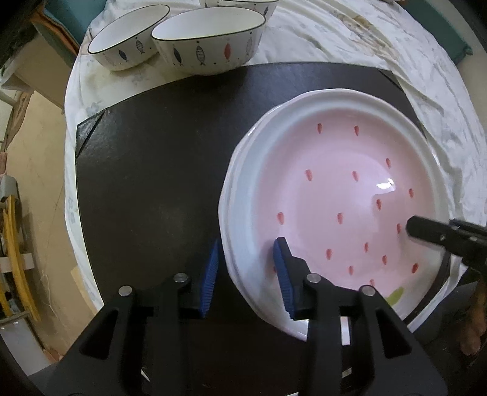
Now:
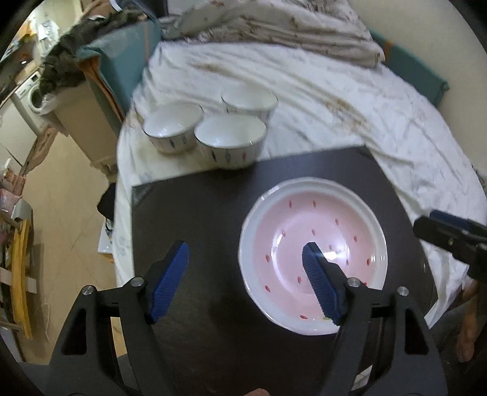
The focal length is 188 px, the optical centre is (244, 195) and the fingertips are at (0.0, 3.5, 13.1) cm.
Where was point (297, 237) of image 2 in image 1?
[331, 183]
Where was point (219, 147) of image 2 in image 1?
[185, 39]
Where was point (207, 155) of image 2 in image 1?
[170, 58]
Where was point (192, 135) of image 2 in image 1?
[150, 37]
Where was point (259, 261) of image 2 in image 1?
[264, 224]
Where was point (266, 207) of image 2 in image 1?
[275, 133]
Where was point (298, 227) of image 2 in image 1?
[332, 166]
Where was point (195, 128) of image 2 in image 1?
[155, 27]
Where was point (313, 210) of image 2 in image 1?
[356, 141]
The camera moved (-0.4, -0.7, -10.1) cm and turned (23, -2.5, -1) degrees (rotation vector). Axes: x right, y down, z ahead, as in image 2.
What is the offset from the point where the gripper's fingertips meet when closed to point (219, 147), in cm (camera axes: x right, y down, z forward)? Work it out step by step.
In image 1: (185, 39)
Lens distortion: too large to triangulate
Depth by eye ~ 24.2 cm
Right of the camera = (x - centre x) * depth / focal length = (219 - 244) * 24.2 / 188 = -3.2 cm
Down from the camera = (y - centre y) * depth / focal length = (147 - 195) * 24.2 / 188 = -6.2 cm
From the fingertips = (right, down, depth) - fingertips = (-3.2, -6.2, 24.2) - (0.0, 3.5, 13.1) = (-3.2, -9.7, 11.1) cm
Between the fingers? no
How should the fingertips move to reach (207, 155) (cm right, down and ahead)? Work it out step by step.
In image 1: (170, 58)
Lens distortion: too large to triangulate
Depth by eye ~ 26.6 cm
Right of the camera ~ -5.5 cm
Down from the camera ~ -5.9 cm
From the fingertips = (right, down, depth) - fingertips = (-5.5, -5.9, 26.6) - (0.0, 3.5, 13.1) = (-5.5, -9.4, 13.5) cm
Between the fingers? no
